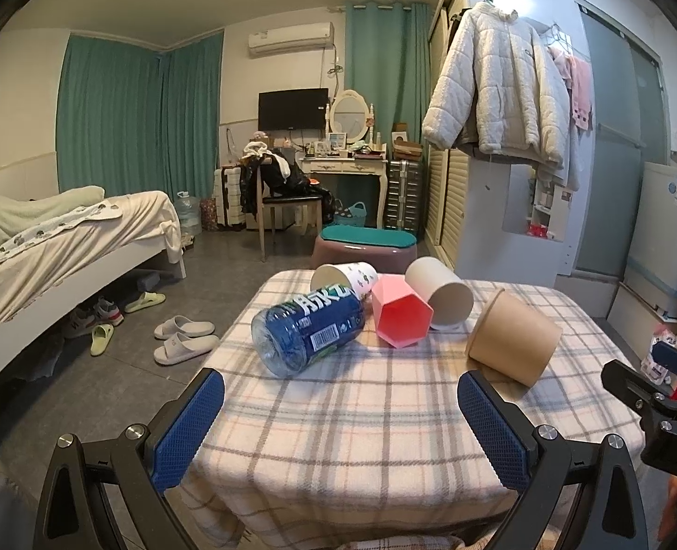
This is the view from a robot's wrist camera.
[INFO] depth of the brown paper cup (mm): 235
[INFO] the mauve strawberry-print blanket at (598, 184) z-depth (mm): not found
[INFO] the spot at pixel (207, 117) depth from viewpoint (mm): 2718
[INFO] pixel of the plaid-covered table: (360, 428)
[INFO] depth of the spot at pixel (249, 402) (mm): 239
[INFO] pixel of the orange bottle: not in this picture
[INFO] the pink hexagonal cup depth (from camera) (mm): 307
